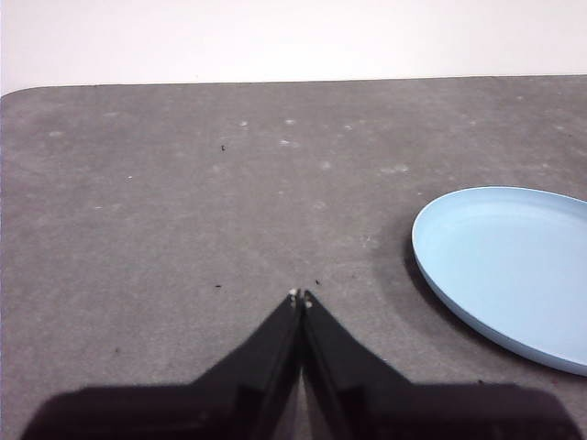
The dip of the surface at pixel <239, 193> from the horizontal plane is 0°.
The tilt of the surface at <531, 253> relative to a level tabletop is 1°.
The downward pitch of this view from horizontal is 34°.
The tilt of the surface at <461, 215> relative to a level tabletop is 38°.
